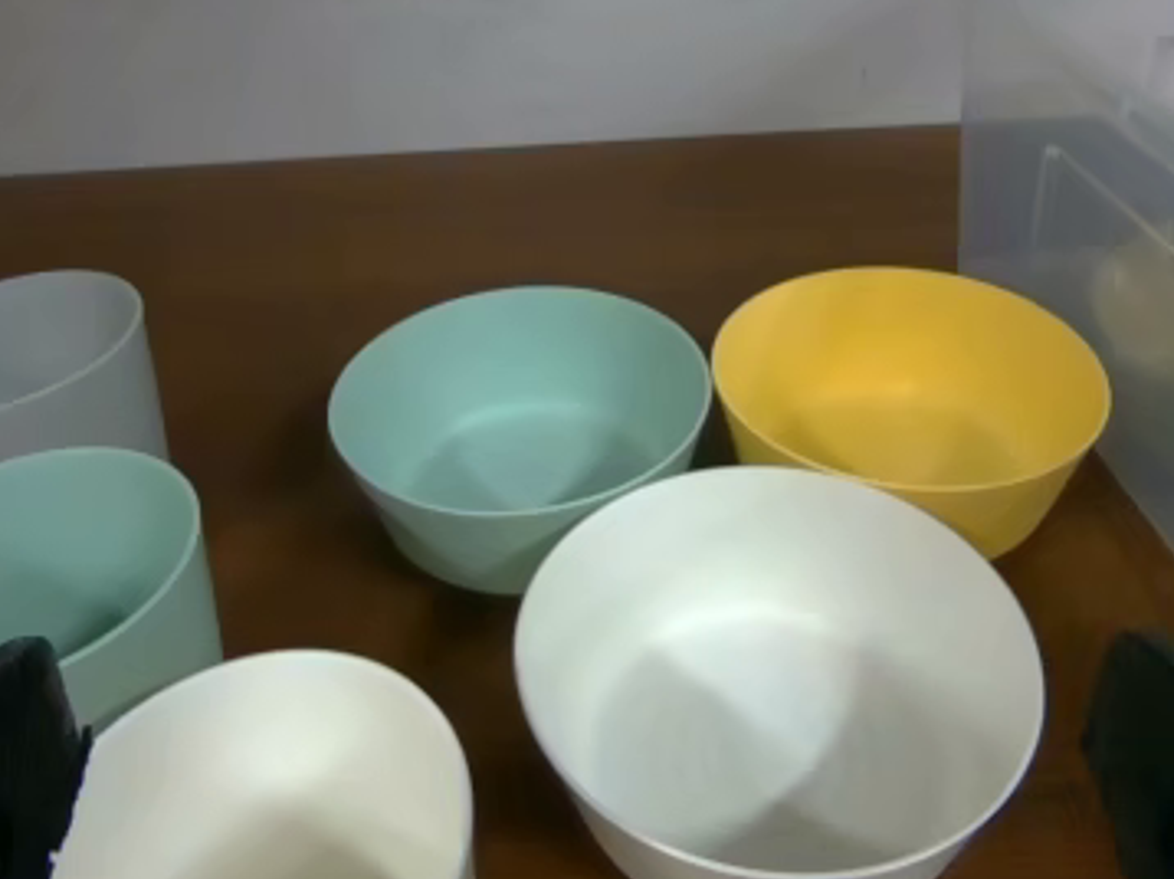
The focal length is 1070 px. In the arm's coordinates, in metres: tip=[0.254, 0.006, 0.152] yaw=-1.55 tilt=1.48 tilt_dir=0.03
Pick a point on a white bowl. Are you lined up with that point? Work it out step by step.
White bowl: at (782, 674)
Spot straight below the gripper: below the image
Error right in the image ~ 0.042 m
Error up in the image ~ 0.127 m
Image right, in the arm's axes = (cos(yaw), sin(yaw)) = (cos(-1.55), sin(-1.55)) = (0.021, -1.000)
Image up, in the arm's axes = (-sin(yaw), cos(yaw)) = (1.000, 0.021)
Move = error right * image right + error up * image up = 0.042 * (0.021, -1.000) + 0.127 * (1.000, 0.021) = (0.128, -0.039) m
Goal = tip + move = (0.254, 0.006) + (0.128, -0.039) = (0.382, -0.033) m
Distance to move = sqrt(0.128**2 + (-0.039)**2) = 0.134 m
Lined up (within 0.02 m)? 0.134 >= 0.02, so no
